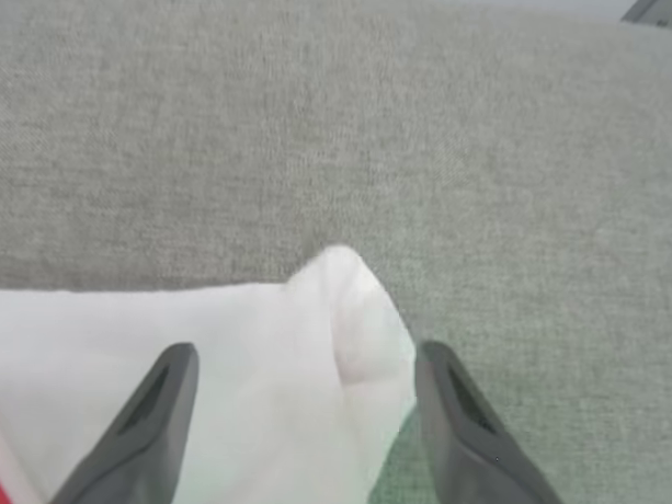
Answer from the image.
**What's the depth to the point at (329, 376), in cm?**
12.6 cm.

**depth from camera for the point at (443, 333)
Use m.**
0.156 m.

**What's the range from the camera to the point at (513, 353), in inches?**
6.3 in.

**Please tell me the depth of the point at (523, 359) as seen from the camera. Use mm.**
159 mm.

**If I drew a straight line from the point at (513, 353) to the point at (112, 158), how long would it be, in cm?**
12.8 cm.

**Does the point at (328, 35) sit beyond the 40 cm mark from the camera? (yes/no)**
No.

